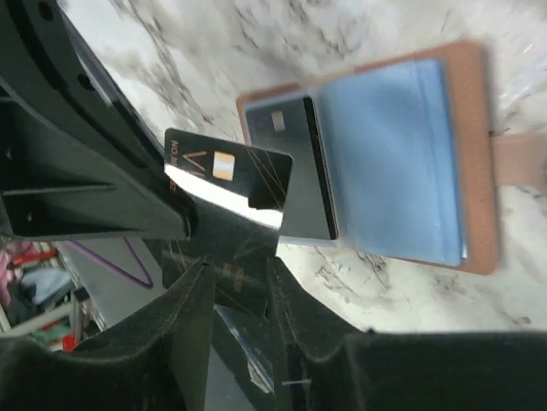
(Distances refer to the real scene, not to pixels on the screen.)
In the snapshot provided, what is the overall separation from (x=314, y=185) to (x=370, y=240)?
4.5 cm

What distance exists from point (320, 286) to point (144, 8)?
265mm

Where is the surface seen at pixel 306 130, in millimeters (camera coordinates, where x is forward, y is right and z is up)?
(232, 19, 43)

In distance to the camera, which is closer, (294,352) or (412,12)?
(294,352)

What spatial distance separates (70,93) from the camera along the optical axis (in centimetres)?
17.0

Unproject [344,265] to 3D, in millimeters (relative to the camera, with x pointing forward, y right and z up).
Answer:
(265, 46, -39)

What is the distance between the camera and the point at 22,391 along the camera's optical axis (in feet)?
0.11

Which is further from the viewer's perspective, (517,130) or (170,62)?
(170,62)

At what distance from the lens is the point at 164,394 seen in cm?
7.2

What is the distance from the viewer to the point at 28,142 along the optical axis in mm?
168

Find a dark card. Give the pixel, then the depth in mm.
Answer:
[267,173], 161 mm

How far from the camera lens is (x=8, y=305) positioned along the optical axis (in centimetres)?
182.3

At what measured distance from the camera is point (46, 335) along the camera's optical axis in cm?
185.1

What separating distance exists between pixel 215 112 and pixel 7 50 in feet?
0.56

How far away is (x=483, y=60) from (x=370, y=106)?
5.0cm

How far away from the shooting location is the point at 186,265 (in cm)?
19.2

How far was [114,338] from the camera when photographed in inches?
2.94

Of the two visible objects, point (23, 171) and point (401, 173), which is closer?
point (23, 171)

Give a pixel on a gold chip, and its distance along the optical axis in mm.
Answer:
[223,174], 166 mm
